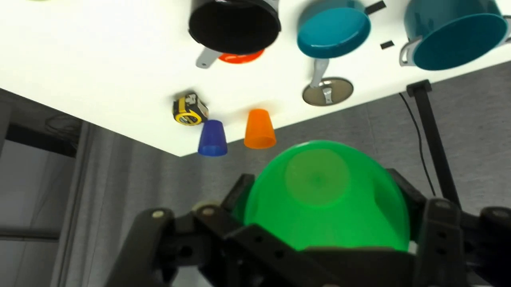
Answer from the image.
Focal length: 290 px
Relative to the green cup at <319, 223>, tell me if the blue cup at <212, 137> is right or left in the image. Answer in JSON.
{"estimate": "left"}
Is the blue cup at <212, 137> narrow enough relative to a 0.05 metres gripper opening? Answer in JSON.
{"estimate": false}
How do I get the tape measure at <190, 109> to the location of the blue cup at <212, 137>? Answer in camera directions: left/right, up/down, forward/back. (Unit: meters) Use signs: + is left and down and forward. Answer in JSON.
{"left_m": -0.030, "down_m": 0.056, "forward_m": 0.108}
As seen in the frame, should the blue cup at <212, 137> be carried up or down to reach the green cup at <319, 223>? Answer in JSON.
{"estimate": "down"}
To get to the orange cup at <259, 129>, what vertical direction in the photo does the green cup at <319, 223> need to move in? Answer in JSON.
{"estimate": "up"}
